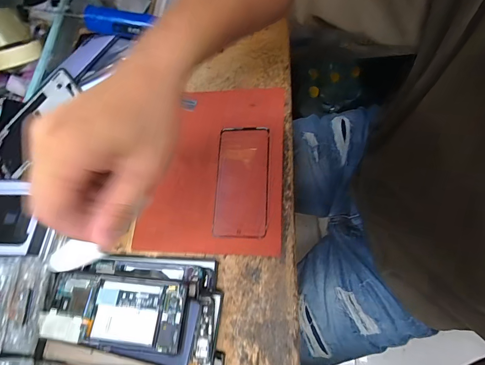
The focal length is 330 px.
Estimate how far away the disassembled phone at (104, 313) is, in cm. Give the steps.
Edges: (42, 313), (181, 328)
Physical span parallel to the image plane ≈ 15.7 cm
Span in pixels = sqrt((181 - 42)^2 + (328 - 313)^2) = 140 px
Depth = focal length * physical span / span in pixels = 330 * 15.7 / 140 = 37.0 cm
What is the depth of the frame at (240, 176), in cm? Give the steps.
Edges: (242, 128), (239, 237)
Physical span parallel to the image plane ≈ 15.6 cm
Span in pixels = sqrt((242 - 239)^2 + (237 - 128)^2) = 109 px
Depth = focal length * physical span / span in pixels = 330 * 15.6 / 109 = 47.2 cm
